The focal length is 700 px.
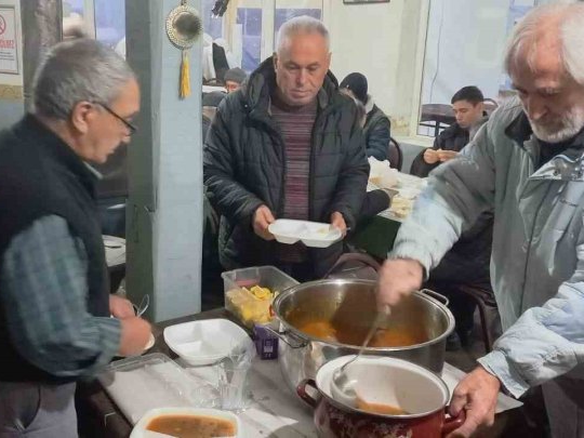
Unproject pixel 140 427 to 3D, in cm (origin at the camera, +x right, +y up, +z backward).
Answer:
(-30, -41, -135)

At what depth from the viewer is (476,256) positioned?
11.3 feet

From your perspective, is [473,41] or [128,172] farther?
[473,41]

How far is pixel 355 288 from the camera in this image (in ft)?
5.78

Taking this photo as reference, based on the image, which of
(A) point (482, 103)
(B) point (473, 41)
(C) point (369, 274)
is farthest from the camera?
(B) point (473, 41)

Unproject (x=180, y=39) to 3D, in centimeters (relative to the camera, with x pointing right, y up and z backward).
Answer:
(-34, 54, -209)

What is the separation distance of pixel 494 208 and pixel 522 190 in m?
0.18

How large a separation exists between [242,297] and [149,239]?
0.40 meters

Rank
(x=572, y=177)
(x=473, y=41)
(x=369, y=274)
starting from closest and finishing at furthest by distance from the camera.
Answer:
(x=572, y=177) → (x=369, y=274) → (x=473, y=41)

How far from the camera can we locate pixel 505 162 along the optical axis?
1.73 meters

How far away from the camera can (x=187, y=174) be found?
221 cm

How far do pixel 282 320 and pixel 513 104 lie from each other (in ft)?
2.52

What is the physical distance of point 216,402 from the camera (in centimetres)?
155

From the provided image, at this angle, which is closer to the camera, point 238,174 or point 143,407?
point 143,407

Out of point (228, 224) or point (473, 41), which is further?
point (473, 41)

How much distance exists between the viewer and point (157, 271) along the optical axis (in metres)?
2.23

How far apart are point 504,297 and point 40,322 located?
3.59 ft

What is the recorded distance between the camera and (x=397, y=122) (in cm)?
681

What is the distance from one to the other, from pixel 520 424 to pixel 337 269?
113 cm

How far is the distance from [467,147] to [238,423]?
0.94 metres

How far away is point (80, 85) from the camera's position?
4.29 feet

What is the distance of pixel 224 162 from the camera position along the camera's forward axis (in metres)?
2.57

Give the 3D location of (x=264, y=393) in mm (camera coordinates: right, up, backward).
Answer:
(-64, -397, -1604)
